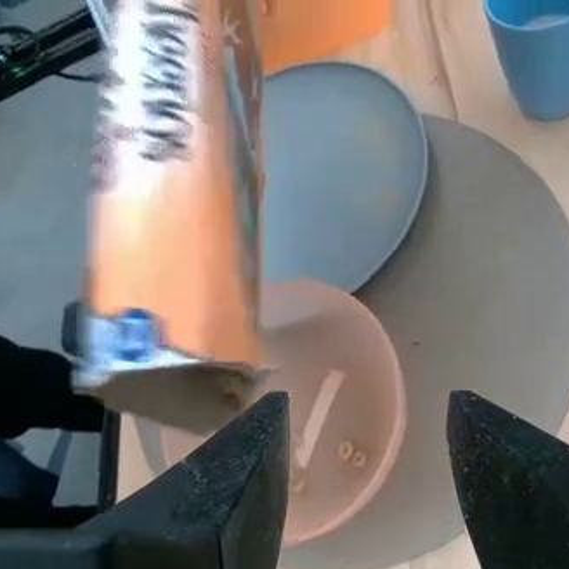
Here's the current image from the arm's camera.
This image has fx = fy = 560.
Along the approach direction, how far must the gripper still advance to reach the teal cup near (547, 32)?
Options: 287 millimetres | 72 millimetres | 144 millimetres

287 millimetres

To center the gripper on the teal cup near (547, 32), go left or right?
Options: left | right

right

